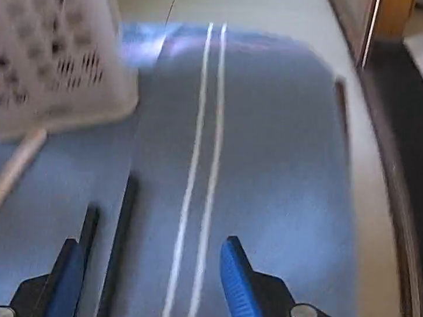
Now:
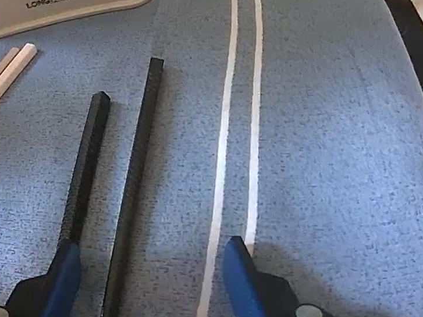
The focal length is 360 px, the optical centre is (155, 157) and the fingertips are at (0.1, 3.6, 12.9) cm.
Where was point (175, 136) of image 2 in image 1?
[145, 239]
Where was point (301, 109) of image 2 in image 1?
[244, 216]
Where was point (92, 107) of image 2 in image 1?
[85, 221]
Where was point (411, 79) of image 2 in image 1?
[343, 184]
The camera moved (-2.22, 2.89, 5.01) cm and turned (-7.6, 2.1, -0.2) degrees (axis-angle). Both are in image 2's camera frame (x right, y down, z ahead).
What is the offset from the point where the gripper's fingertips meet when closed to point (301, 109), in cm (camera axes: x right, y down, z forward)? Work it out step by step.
Same point in image 1: (244, 216)
Lens distortion: too large to triangulate
Depth ≈ 14.7 cm
Right of the camera ≈ 6.4 cm
Down from the camera ≈ -2.1 cm
From the fingertips = (right, down, depth) − fingertips = (6.4, -2.1, 14.7) − (0.1, 3.6, 12.9) = (6.3, -5.7, 1.8) cm
Would the fingertips close on that exact spot? no
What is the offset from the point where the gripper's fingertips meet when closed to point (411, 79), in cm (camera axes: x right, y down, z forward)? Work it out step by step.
Same point in image 1: (343, 184)
Lens distortion: too large to triangulate
Depth ≈ 13.6 cm
Right of the camera ≈ 12.2 cm
Down from the camera ≈ -3.7 cm
From the fingertips = (right, down, depth) − fingertips = (12.2, -3.7, 13.6) − (0.1, 3.6, 12.9) = (12.1, -7.3, 0.7) cm
Would the fingertips close on that exact spot? no
